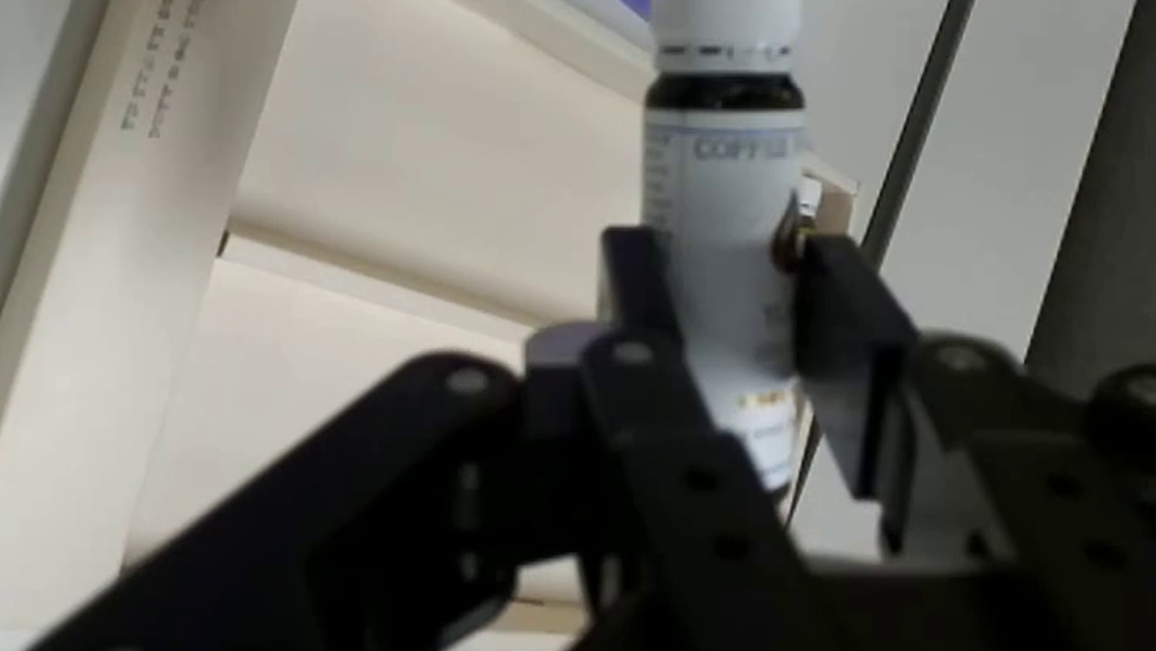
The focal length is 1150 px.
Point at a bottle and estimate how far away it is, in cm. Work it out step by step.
Location: (727, 102)
Edges: (656, 230), (794, 234)
Apparent size = sqrt((794 - 656)**2 + (234 - 230)**2) = 138 px
Real size ~ 2.0 cm
Depth = focal length * real size / apparent size = 1150 * 2.0 / 138 = 16.7 cm
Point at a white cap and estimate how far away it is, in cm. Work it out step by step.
Location: (727, 16)
Edges: (651, 24), (799, 24)
Apparent size = 799 - 651 = 148 px
Real size ~ 2.1 cm
Depth = focal length * real size / apparent size = 1150 * 2.1 / 148 = 16.3 cm
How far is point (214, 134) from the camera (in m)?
0.260
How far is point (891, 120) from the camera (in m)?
0.499
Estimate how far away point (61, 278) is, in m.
0.241
